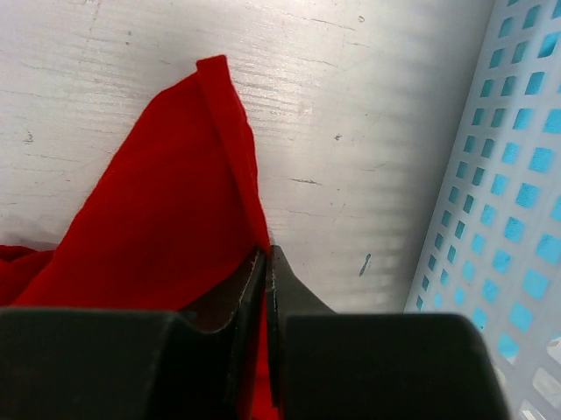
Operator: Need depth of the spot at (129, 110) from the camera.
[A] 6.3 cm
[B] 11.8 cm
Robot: B
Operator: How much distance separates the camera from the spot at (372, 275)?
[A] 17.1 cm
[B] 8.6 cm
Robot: A
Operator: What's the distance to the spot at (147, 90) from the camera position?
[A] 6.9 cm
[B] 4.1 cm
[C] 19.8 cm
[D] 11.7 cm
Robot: D
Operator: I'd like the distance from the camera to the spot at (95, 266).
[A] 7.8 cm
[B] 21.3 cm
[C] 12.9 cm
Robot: C
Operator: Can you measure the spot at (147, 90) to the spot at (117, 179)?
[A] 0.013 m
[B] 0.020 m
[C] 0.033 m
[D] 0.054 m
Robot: C
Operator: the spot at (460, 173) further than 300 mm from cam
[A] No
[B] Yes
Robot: A
